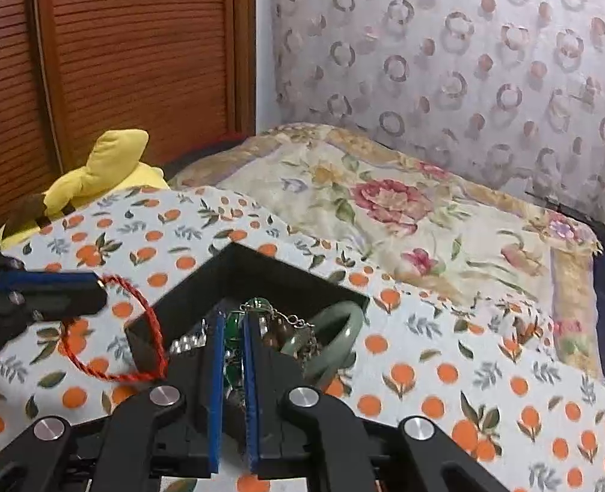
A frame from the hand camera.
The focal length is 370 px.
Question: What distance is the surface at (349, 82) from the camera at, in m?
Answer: Approx. 2.00 m

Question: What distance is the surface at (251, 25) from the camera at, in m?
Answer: Approx. 1.82 m

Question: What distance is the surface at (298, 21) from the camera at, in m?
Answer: Approx. 1.92 m

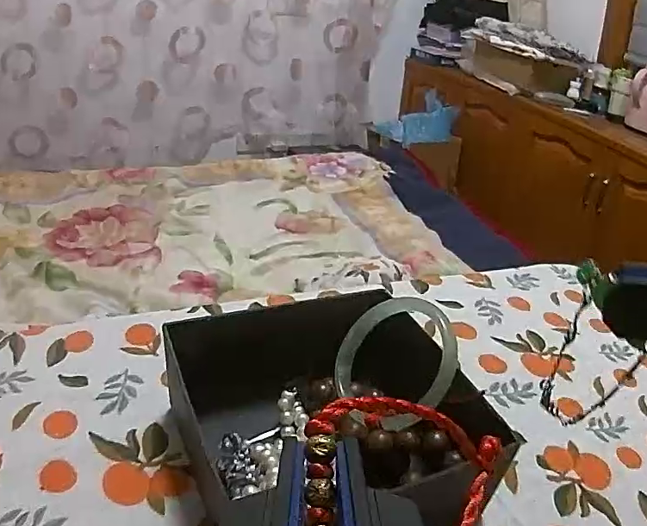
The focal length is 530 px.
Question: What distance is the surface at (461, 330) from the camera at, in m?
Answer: Approx. 0.38 m

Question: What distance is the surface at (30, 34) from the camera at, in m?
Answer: Approx. 1.60 m

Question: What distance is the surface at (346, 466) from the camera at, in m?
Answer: Approx. 0.10 m

